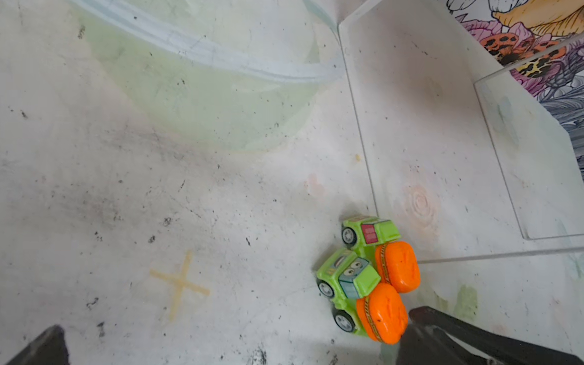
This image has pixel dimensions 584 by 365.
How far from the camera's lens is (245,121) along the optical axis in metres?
0.217

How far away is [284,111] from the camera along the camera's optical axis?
245 millimetres

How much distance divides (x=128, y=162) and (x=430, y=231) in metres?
0.275

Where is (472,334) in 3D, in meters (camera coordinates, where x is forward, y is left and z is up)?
(0.205, -0.093, -0.074)

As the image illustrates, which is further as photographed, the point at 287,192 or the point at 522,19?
the point at 522,19

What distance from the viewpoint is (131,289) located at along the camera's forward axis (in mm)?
148

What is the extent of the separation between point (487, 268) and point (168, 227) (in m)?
0.349

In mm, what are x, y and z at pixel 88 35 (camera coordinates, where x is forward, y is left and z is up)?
(157, 107, 72)

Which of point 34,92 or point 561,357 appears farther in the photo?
point 561,357

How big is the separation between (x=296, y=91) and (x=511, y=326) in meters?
0.320

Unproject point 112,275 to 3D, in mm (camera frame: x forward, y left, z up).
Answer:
(144, 81, -39)

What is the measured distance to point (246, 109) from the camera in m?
0.220

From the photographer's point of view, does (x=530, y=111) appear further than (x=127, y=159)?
Yes

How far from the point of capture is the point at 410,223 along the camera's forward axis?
1.040 feet

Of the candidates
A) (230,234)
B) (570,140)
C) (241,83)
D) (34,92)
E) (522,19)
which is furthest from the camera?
(570,140)

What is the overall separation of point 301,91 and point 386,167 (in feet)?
0.343

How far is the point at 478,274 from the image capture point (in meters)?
0.376

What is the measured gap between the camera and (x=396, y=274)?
22.8 centimetres

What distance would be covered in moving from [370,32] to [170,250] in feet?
0.976

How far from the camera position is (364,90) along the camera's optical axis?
32.2 cm

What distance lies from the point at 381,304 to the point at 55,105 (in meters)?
0.199

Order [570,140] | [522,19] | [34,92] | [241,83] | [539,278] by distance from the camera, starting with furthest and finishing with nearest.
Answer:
[570,140]
[522,19]
[539,278]
[241,83]
[34,92]

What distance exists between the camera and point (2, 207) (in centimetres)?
12.0
